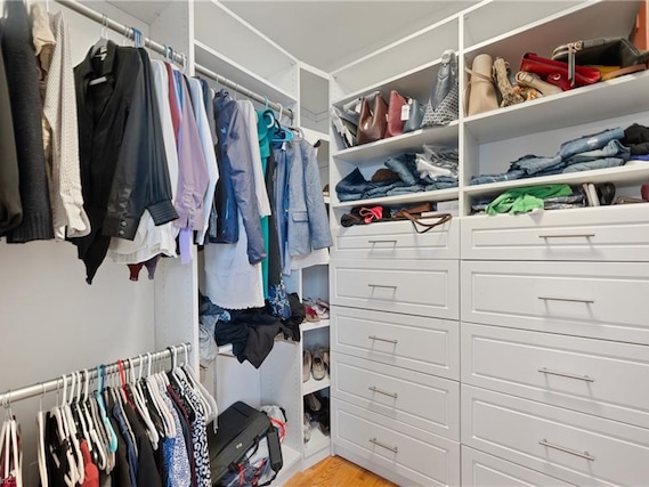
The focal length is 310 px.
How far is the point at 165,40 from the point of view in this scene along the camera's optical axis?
1.39 meters

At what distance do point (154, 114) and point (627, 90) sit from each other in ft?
5.42

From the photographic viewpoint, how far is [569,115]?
1.30 m

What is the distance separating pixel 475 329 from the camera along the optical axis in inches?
51.6

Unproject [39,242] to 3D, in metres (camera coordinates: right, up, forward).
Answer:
(-1.06, 0.00, 1.21)

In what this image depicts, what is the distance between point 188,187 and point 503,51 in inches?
58.2

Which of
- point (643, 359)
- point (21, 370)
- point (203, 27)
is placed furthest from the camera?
point (203, 27)

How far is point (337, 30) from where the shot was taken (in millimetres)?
1812

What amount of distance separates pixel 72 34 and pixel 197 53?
469mm

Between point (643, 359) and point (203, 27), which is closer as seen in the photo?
point (643, 359)

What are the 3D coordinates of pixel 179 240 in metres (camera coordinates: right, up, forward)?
(-0.50, 0.01, 1.09)

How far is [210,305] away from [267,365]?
0.66m

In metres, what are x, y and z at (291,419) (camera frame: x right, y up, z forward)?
(-0.19, -1.01, 1.78)

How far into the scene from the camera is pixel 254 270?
127 centimetres

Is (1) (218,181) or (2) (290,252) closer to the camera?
(1) (218,181)

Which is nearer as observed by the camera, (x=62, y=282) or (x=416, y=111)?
(x=62, y=282)

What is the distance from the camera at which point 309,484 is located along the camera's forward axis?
161 centimetres

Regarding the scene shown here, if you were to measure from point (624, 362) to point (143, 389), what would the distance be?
5.36ft

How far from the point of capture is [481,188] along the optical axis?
1338 millimetres

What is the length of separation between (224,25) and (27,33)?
3.01ft

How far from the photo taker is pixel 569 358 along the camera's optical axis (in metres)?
1.09

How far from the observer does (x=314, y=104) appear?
7.64 feet

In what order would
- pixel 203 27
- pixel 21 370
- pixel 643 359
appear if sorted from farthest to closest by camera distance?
pixel 203 27, pixel 21 370, pixel 643 359
